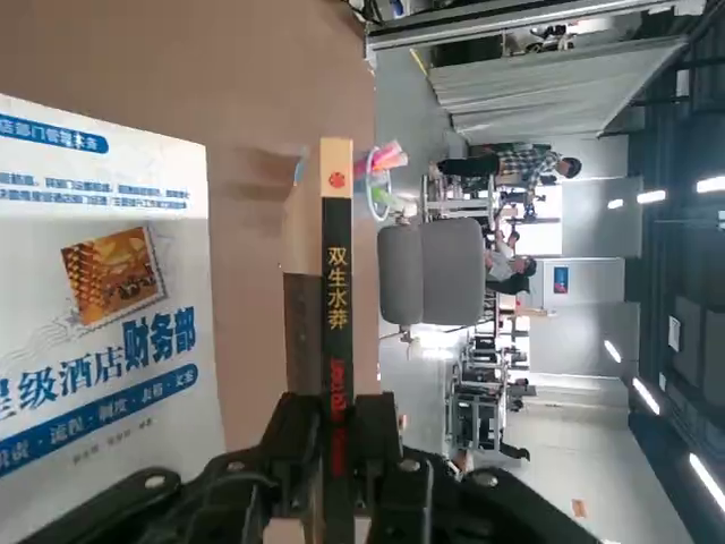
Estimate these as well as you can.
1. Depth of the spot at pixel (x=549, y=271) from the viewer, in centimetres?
595.9 cm
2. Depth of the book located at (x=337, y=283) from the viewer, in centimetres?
13.1 cm
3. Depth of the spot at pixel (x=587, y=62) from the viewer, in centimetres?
432.5 cm
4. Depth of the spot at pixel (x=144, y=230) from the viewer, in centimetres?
25.9 cm
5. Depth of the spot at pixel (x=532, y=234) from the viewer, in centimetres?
595.1 cm
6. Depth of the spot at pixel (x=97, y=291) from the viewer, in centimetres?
23.2 cm
